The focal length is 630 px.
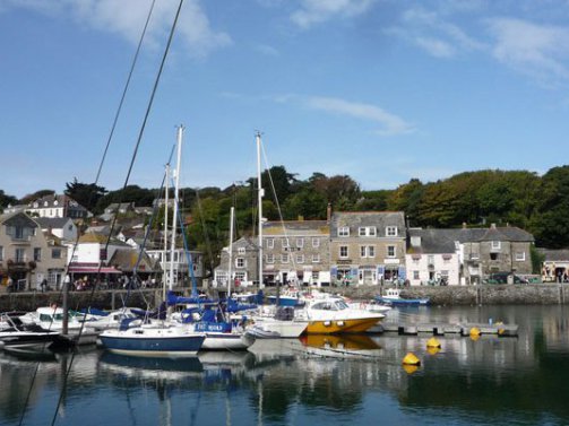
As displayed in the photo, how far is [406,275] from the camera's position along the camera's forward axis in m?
65.6

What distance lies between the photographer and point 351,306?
3694 cm

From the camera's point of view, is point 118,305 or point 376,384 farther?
point 118,305

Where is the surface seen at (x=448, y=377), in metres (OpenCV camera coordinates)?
(6.09, 6.14, 23.10)

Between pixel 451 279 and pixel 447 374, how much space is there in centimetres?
4251

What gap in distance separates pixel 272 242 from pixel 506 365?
143ft

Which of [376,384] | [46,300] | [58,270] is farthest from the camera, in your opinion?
[58,270]

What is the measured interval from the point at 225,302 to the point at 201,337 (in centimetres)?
818

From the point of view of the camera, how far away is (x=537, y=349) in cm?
2953

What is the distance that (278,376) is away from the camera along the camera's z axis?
2420 centimetres

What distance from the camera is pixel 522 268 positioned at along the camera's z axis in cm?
6564

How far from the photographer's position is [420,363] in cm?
2593

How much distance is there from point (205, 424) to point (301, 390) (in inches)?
184

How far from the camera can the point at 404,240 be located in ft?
215

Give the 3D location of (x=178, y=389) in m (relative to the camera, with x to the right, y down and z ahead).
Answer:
(-3.76, 6.26, 22.55)

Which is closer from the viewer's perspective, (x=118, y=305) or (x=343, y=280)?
(x=118, y=305)

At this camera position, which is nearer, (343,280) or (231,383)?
(231,383)

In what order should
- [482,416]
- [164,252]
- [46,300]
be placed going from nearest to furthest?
[482,416], [164,252], [46,300]

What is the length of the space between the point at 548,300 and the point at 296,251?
84.0ft

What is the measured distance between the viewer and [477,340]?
3270cm

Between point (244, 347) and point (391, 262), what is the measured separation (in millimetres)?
38113

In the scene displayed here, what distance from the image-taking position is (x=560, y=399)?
64.7ft

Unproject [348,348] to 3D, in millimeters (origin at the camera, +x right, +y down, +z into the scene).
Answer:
(3166, 6658, 30750)
